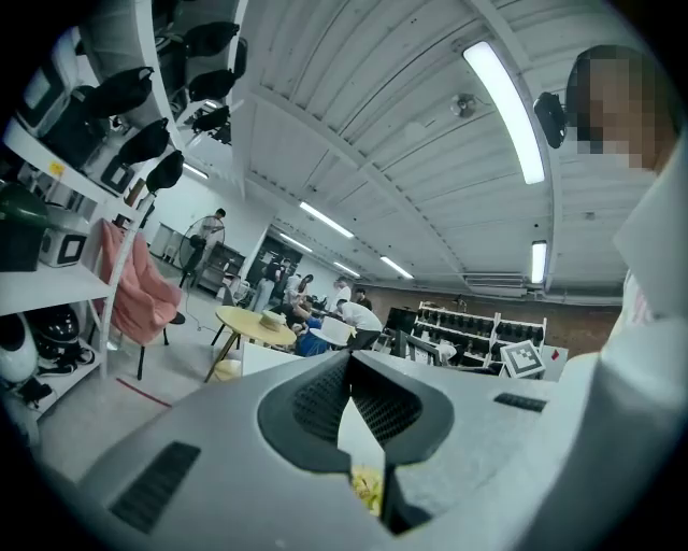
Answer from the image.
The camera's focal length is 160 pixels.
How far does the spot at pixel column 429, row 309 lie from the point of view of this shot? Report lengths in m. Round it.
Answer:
Estimated at 4.0 metres.
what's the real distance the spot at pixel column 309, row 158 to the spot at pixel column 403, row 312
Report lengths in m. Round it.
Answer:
About 4.7 metres apart.
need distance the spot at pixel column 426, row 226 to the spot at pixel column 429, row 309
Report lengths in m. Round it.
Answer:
That's roughly 2.5 metres.
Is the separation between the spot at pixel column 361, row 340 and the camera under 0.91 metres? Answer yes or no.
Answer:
No.
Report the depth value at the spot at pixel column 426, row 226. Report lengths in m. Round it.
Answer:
The camera is 2.5 metres from the spot at pixel column 426, row 226.
